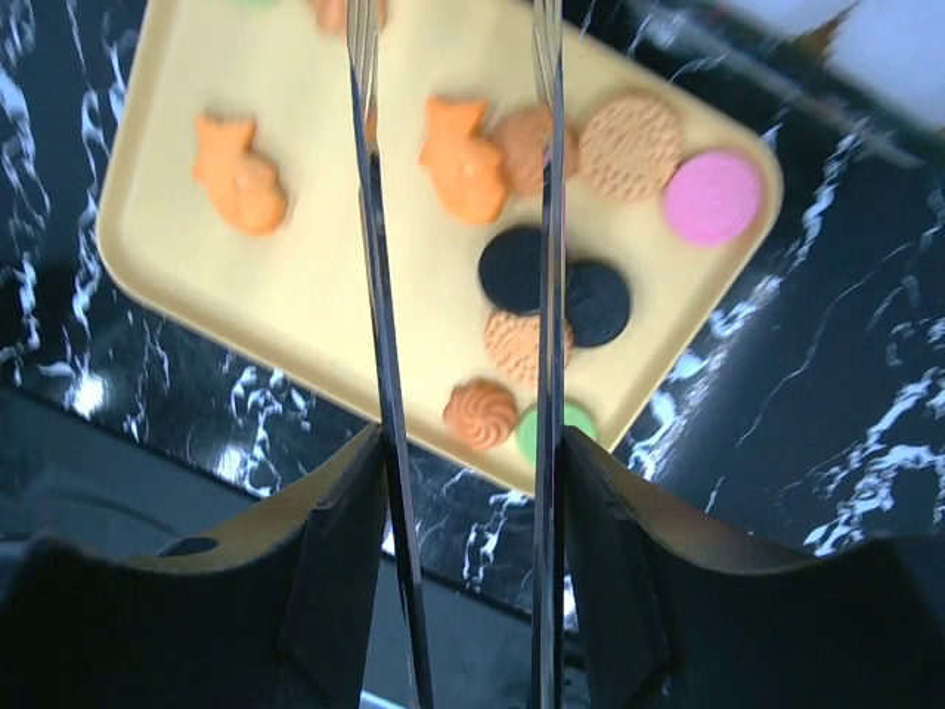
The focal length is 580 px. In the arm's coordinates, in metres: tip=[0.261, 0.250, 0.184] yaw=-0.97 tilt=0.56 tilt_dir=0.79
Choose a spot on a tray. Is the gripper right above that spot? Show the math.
Tray: at (284, 299)
Where the gripper would land: (508, 309)
Error right in the image ~ -0.128 m
Error up in the image ~ -0.003 m
Image right, in the arm's axes = (cos(yaw), sin(yaw)) = (cos(-0.97), sin(-0.97)) = (0.565, -0.825)
Image up, in the arm's axes = (-sin(yaw), cos(yaw)) = (0.825, 0.565)
Move = error right * image right + error up * image up = -0.128 * (0.565, -0.825) + (-0.003) * (0.825, 0.565) = (-0.075, 0.104) m
Goal = tip + move = (0.261, 0.250) + (-0.075, 0.104) = (0.186, 0.354) m
Distance to move = sqrt((-0.075)**2 + 0.104**2) = 0.128 m
Lined up (within 0.02 m)? 0.128 >= 0.02, so no
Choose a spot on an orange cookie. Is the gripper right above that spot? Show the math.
Orange cookie: at (631, 141)
Where the gripper would land: (508, 309)
Error right in the image ~ 0.055 m
Error up in the image ~ 0.078 m
Image right, in the arm's axes = (cos(yaw), sin(yaw)) = (cos(-0.97), sin(-0.97)) = (0.565, -0.825)
Image up, in the arm's axes = (-sin(yaw), cos(yaw)) = (0.825, 0.565)
Move = error right * image right + error up * image up = 0.055 * (0.565, -0.825) + 0.078 * (0.825, 0.565) = (0.095, -0.001) m
Goal = tip + move = (0.261, 0.250) + (0.095, -0.001) = (0.356, 0.249) m
Distance to move = sqrt(0.095**2 + (-0.001)**2) = 0.095 m
Lined up (within 0.02 m)? 0.095 >= 0.02, so no
